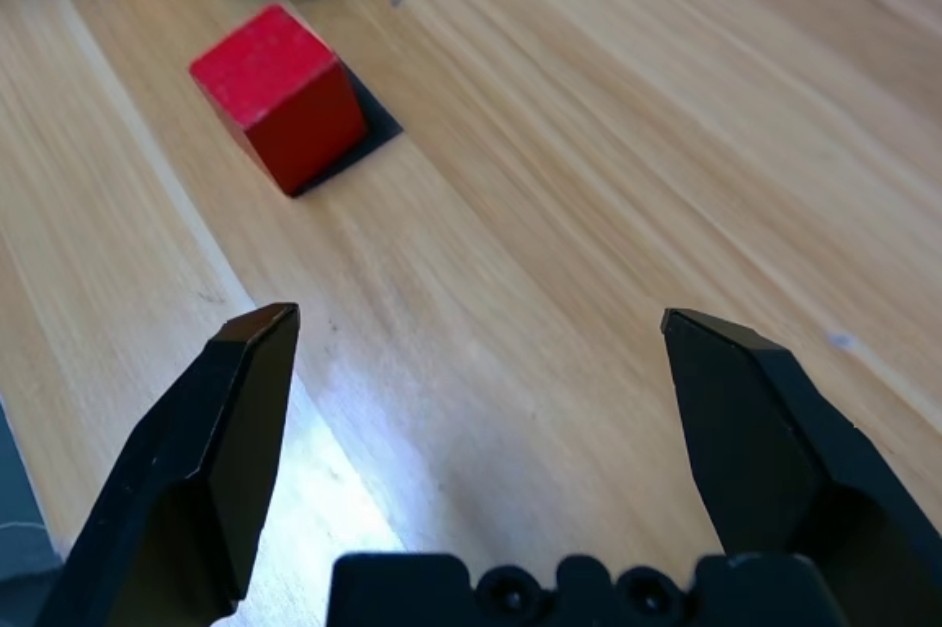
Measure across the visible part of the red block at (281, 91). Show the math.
Actual size ≈ 5.6 cm
Opposite edges: (235, 30), (334, 162)
Size in the image = sqrt((334 - 235)^2 + (162 - 30)^2) = 165 px
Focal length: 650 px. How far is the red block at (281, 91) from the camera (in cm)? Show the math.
Distance = focal length * actual size / size in the image = 650 * 5.6 / 165 = 22.1 cm
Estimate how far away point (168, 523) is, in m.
0.078
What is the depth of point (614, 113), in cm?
23.7
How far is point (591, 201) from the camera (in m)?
0.223
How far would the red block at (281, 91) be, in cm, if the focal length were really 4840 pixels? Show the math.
Distance = focal length * actual size / size in the image = 4840 * 5.6 / 165 = 164.3 cm
